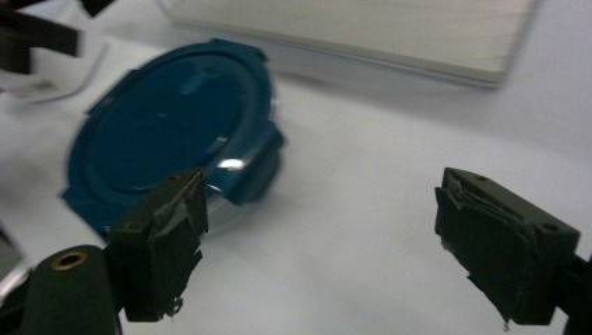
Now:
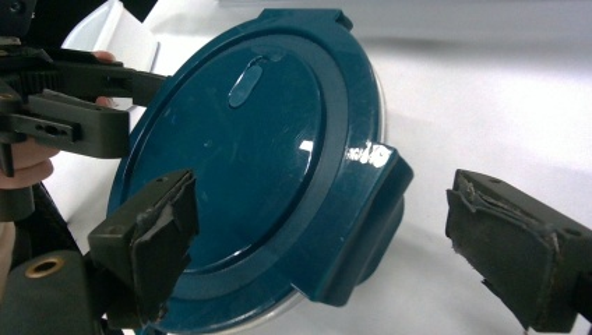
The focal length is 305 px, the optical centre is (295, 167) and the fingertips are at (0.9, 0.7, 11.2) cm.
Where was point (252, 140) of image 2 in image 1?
[195, 117]
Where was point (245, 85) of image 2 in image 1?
[193, 83]
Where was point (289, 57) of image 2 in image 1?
[226, 73]
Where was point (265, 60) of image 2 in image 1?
[209, 71]
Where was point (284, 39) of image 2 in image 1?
[223, 60]
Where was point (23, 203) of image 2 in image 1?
out of view
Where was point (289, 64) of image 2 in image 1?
[224, 75]
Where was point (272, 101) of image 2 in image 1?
[211, 95]
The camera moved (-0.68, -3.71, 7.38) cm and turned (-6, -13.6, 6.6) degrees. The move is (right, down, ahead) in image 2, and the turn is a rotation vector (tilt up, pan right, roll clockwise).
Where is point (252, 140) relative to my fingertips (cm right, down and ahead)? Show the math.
Match in image 1: (195, 117)
Lens distortion: small
With the camera's turn undone = (195, 117) rotated by (6, 13.6, -6.6) degrees = (263, 94)
Parallax in y = 94 - 140 = -46 px
Pixels from centre = 94 - 167 = -73 px
Depth = (focal length · move down - pixels from centre · move ahead) / parallax = (305 · (-3.71) - (-73) · 7.38) / (-46) = (-1131.55 - (-538.74)) / (-46) = -592.81 / (-46) = 12.9 cm
Right of the camera = (x - centre x) · depth / focal length = (252 - 295) · 12.9 / 305 = -1.8 cm
Down from the camera = (y - centre y) · depth / focal length = (140 - 167) · 12.9 / 305 = -1.1 cm
From the fingertips = (right, down, depth) - fingertips = (-1.8, -1.1, 12.9) - (0.9, 0.7, 11.2) = (-2.7, -1.8, 1.7) cm
If I closed now, would that point be between the fingertips? no
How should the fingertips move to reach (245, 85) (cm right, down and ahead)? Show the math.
Match in image 1: (193, 83)
Lens distortion: small
With the camera's turn undone = (193, 83) rotated by (6, 13.6, -6.6) degrees = (256, 61)
Parallax in y = 61 - 85 = -24 px
Pixels from centre = 61 - 167 = -106 px
Depth = (focal length · move down - pixels from centre · move ahead) / parallax = (305 · (-3.71) - (-106) · 7.38) / (-24) = (-1131.55 - (-782.28)) / (-24) = -349.27 / (-24) = 14.6 cm
Right of the camera = (x - centre x) · depth / focal length = (245 - 295) · 14.6 / 305 = -2.4 cm
Down from the camera = (y - centre y) · depth / focal length = (85 - 167) · 14.6 / 305 = -3.9 cm
From the fingertips = (right, down, depth) - fingertips = (-2.4, -3.9, 14.6) - (0.9, 0.7, 11.2) = (-3.3, -4.6, 3.4) cm
If I closed now, would that point be between the fingertips? no
